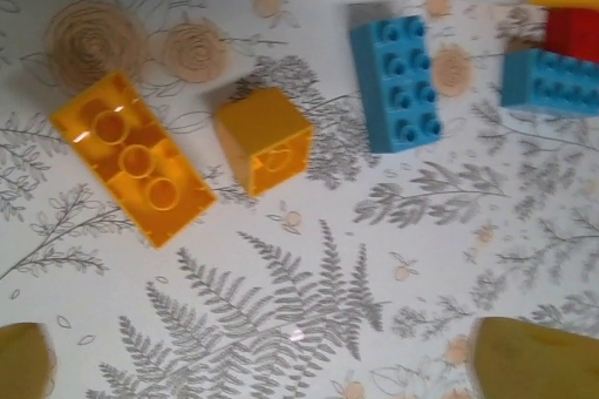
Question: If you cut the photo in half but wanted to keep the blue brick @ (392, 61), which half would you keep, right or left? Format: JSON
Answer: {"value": "right"}

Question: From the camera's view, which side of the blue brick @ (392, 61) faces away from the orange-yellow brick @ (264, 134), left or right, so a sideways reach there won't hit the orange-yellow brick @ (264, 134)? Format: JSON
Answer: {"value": "right"}

